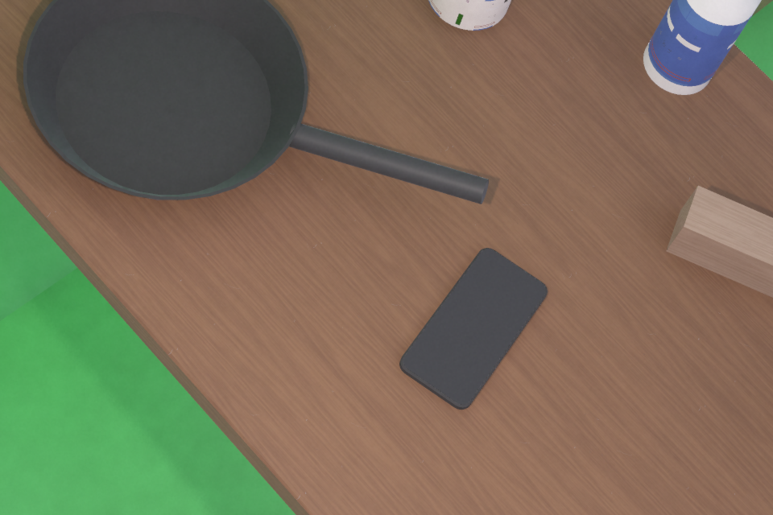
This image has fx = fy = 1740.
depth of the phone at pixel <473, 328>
about 1.46 meters

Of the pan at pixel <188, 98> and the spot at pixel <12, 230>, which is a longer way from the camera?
the spot at pixel <12, 230>

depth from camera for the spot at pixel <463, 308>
about 1.46 meters

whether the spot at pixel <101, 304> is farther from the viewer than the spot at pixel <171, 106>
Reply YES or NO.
YES

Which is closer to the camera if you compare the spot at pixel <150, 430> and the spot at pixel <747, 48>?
the spot at pixel <150, 430>

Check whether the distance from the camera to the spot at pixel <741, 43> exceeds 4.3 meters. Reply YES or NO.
NO

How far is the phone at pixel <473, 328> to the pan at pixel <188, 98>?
about 0.32 meters

